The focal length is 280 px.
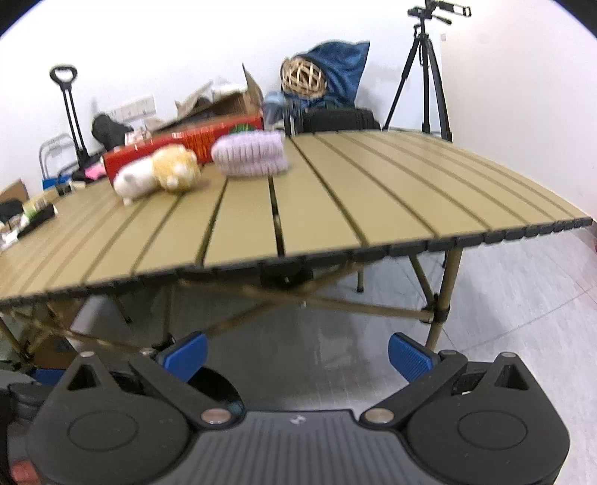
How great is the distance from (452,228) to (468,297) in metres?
0.76

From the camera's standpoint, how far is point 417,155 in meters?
0.41

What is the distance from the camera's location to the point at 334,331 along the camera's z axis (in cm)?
76.9

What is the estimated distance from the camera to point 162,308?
91.2 centimetres

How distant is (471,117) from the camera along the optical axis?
4.350 ft

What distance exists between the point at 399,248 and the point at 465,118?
1859 mm

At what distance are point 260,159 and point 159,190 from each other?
0.17 metres

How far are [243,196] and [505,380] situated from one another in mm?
289

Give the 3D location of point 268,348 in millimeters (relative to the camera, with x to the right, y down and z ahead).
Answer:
(-87, 218, 743)

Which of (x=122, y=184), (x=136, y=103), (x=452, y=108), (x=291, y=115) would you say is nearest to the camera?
(x=122, y=184)

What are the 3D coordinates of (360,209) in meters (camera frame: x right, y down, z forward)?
(0.054, -0.053, 0.239)

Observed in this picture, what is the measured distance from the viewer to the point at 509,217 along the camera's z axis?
0.696 ft

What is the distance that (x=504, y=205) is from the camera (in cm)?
23.5

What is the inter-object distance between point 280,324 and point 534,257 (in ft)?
3.78

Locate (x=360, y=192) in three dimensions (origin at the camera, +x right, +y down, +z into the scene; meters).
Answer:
(0.062, -0.079, 0.272)

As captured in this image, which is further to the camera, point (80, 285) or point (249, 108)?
point (249, 108)

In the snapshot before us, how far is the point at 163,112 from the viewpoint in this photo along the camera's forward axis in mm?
1005

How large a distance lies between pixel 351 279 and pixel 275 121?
57.1 cm

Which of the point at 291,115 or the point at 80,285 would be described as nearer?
the point at 80,285

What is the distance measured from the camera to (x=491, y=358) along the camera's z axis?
0.60m

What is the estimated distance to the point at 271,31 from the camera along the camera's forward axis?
86.6cm

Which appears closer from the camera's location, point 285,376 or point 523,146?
point 285,376

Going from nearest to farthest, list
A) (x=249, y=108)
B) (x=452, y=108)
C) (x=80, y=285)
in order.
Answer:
(x=80, y=285)
(x=249, y=108)
(x=452, y=108)
